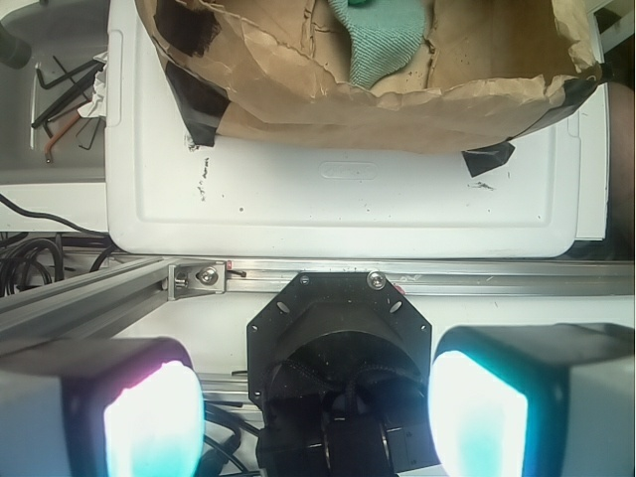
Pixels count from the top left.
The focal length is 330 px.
What's the camera's distance to the cloth at pixel [383, 39], in cm? Tell me briefly. -> Somewhere near 23.6 centimeters.
Checking: how far is the aluminium rail at pixel [397, 278] from my camera right now, in cm? Tell me briefly. -> I'd say 28.7 centimeters.
How far is the aluminium rail at pixel [397, 278] located from the cloth at pixel [383, 39], in cm? Tell me briefly. -> Somewhere around 19.1 centimeters.
Find the depth of the point at [610, 296]. Answer in cm. Tell me briefly. -> Its depth is about 28.7 centimeters.
Please report the distance between the lens and the point at [530, 21]. Answer in cm. Tell me briefly. -> Depth: 23.6 centimeters.
Looking at this photo, what's the depth of the point at [134, 180], in cm? Tell me briefly. -> 28.8 centimeters.
How far is the point at [231, 236] away from the point at [134, 180], in cm? Tell me briefly. -> I'd say 10.0 centimeters.
Along the viewing direction, how far away is the point at [373, 187], in cm? Tell me briefly. -> 28.3 centimeters.
